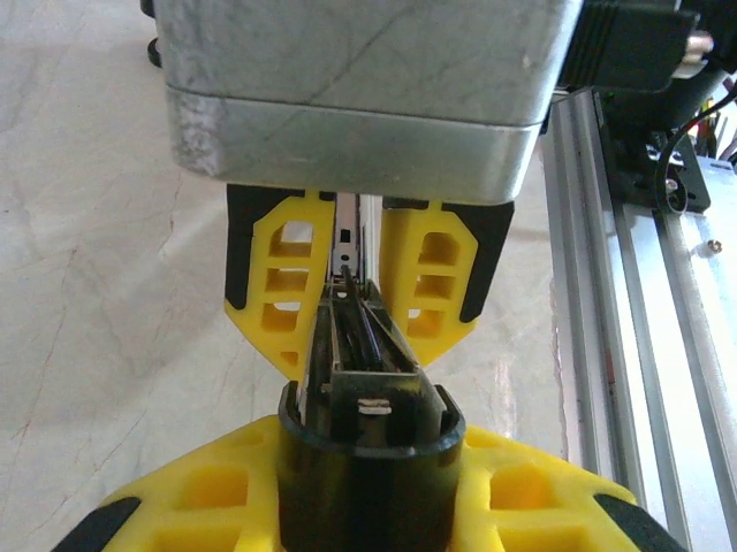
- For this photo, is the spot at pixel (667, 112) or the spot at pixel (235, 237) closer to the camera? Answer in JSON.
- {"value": "spot at pixel (235, 237)"}
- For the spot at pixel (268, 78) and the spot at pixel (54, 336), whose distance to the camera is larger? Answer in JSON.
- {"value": "spot at pixel (54, 336)"}
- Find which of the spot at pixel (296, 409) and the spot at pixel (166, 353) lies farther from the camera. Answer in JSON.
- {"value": "spot at pixel (166, 353)"}
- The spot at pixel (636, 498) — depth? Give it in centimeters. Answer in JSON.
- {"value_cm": 21.5}
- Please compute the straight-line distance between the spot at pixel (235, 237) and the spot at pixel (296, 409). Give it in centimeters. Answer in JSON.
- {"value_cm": 5.5}
